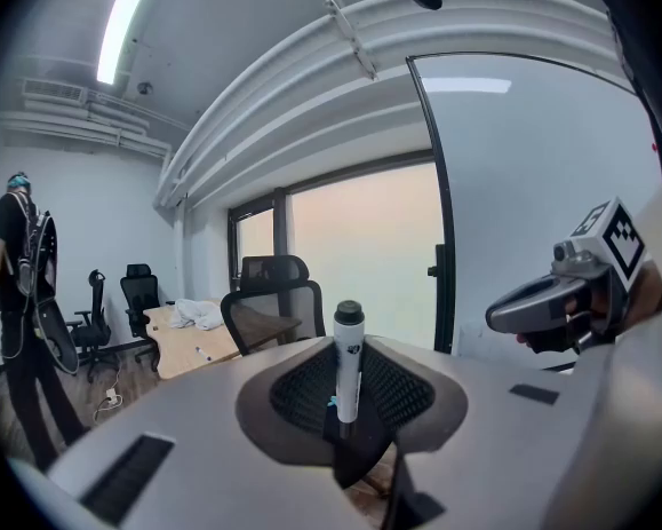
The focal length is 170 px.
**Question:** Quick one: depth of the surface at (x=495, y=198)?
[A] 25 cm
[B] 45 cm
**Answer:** A

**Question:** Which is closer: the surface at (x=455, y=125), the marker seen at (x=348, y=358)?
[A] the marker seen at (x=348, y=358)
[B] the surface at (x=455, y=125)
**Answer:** A

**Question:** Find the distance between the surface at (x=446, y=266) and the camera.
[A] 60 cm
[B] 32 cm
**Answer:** B

